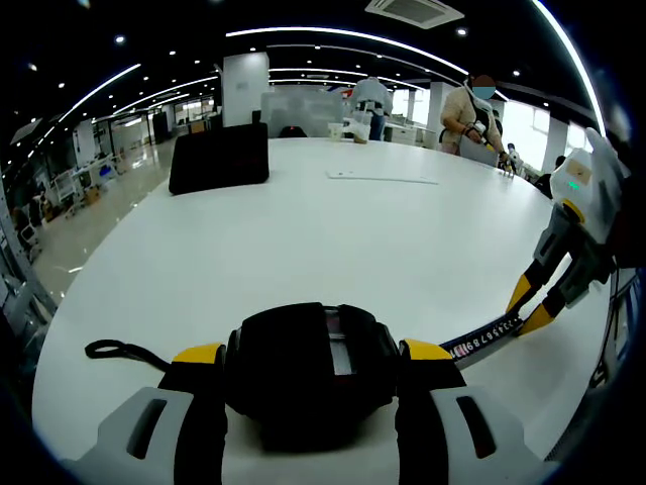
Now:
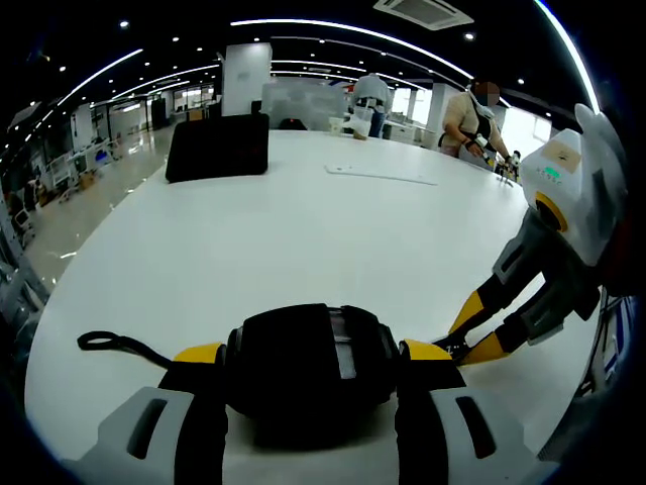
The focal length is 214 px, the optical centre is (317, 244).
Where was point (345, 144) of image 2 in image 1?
[346, 149]
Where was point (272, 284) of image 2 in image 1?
[274, 289]
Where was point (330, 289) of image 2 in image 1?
[332, 290]
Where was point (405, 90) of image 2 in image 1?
[403, 91]
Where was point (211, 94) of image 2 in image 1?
[211, 106]
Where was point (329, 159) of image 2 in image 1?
[330, 164]
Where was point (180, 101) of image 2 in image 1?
[181, 114]
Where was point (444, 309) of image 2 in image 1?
[449, 307]
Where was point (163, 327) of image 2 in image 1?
[167, 334]
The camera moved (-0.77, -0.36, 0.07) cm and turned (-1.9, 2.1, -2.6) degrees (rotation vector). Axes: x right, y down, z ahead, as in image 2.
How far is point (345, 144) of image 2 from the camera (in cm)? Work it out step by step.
Match in image 1: (346, 149)
Lens distortion: too large to triangulate
Depth ≈ 74.9 cm
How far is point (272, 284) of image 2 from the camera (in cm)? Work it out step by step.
Match in image 1: (274, 289)
Lens distortion: small
With the camera's turn undone = (274, 289) rotated by (1.9, -2.1, 2.6) degrees = (264, 280)
Disparity in x = 264 - 272 = -8 px, too small to triangulate
Depth ≈ 20.7 cm
